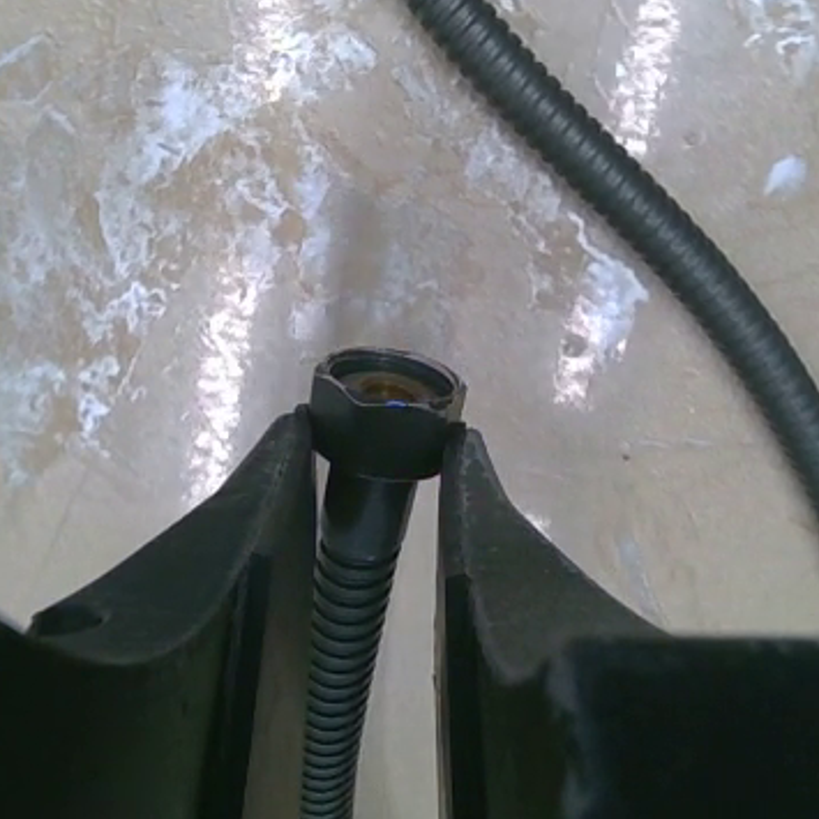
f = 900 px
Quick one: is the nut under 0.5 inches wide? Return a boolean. false
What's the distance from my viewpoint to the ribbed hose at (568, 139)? around 7.2 inches
